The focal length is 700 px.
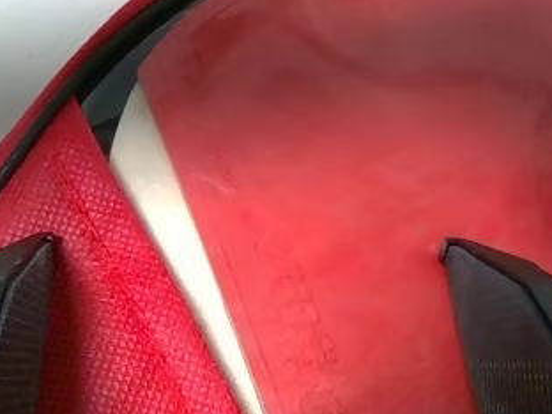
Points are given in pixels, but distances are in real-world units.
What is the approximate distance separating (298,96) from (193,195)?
3.3 centimetres

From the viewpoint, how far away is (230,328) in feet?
0.452

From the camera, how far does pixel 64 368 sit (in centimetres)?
12.8

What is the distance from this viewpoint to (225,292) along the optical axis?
0.460ft

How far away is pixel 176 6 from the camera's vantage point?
0.516ft

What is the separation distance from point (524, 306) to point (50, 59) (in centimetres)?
11.6

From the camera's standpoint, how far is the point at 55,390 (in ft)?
0.418

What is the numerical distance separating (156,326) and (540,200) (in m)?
0.086

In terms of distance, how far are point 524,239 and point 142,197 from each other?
8.1 centimetres

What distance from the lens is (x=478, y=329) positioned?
0.393 feet

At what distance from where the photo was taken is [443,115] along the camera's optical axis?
15.6cm

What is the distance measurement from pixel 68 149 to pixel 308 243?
5.3 centimetres

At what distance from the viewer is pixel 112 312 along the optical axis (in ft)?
0.433

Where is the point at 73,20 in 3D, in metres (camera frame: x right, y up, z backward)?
(-0.048, 0.045, -0.163)

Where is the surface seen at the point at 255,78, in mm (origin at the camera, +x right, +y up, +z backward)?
(-5, 29, -156)

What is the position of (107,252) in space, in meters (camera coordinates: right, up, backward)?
(-0.033, -0.009, -0.135)

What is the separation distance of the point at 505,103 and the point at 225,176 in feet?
0.211

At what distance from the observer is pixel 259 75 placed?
15.7 cm
